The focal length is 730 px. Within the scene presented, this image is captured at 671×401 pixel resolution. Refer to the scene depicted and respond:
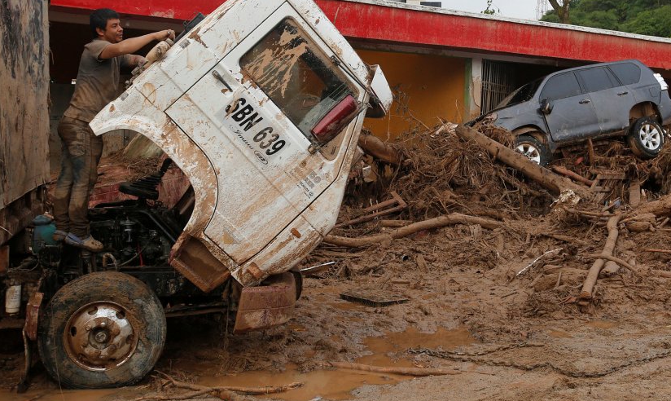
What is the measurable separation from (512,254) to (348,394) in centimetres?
492

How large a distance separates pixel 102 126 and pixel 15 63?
887 mm

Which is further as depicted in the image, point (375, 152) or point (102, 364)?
point (375, 152)

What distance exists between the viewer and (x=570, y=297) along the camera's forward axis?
7.45 metres

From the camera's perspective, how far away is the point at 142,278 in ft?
17.3

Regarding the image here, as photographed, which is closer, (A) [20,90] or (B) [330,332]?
(A) [20,90]

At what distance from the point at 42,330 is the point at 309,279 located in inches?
174

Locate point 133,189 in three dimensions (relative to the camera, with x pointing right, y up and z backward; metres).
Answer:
(-1.55, 0.08, -5.58)

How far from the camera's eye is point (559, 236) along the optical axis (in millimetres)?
9399

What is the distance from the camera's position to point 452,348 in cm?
636

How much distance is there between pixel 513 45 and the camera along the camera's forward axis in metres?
16.2

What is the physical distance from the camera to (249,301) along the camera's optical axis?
16.6ft

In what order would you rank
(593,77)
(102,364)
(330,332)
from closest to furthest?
(102,364), (330,332), (593,77)

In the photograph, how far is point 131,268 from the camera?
5.35 m

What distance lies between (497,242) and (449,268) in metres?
0.89

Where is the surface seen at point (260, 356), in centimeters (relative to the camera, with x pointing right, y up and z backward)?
(-59, -124, -578)

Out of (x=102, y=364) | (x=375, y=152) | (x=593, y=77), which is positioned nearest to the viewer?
(x=102, y=364)

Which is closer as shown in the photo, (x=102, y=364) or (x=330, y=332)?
(x=102, y=364)

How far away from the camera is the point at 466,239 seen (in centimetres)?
1004

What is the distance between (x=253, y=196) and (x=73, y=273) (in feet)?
4.83

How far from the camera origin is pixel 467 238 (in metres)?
10.1

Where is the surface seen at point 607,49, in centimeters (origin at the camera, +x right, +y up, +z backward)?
(655, 363, -1745)

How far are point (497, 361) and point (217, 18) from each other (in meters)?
3.38
